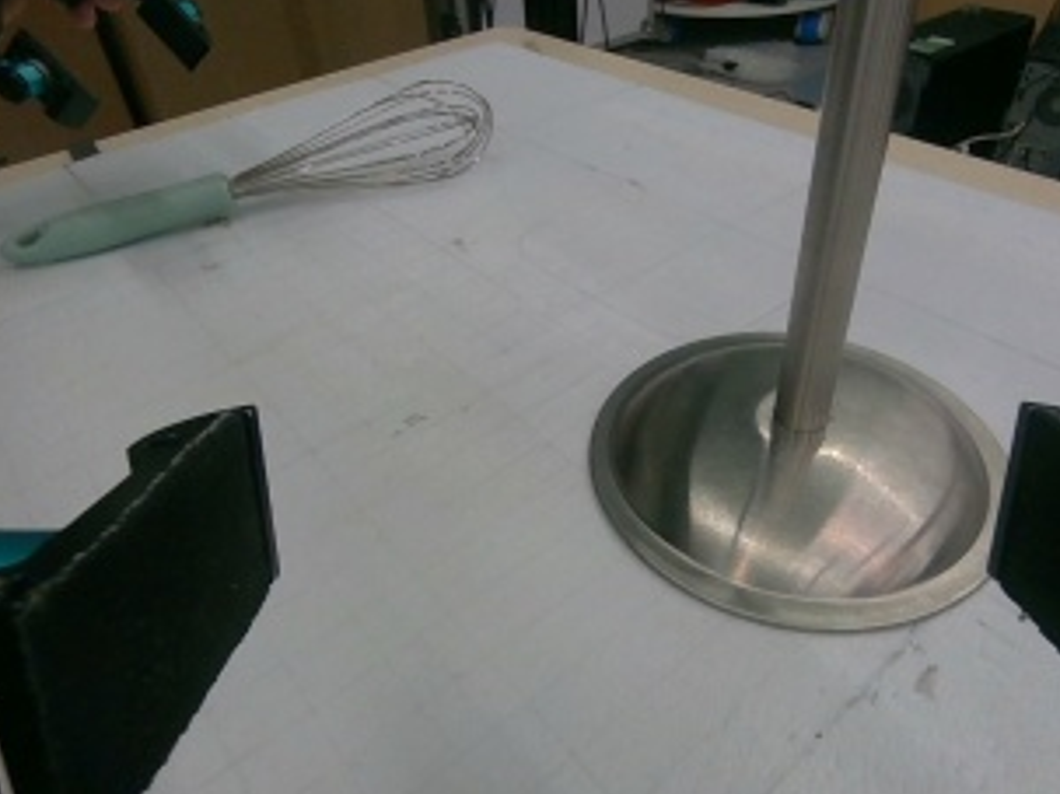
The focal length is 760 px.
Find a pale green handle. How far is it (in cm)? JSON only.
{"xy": [103, 225], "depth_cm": 43.6}
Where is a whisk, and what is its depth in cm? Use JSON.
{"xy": [411, 141], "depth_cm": 53.6}
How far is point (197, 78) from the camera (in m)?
1.739
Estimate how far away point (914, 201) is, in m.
0.419
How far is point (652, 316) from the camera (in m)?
0.350
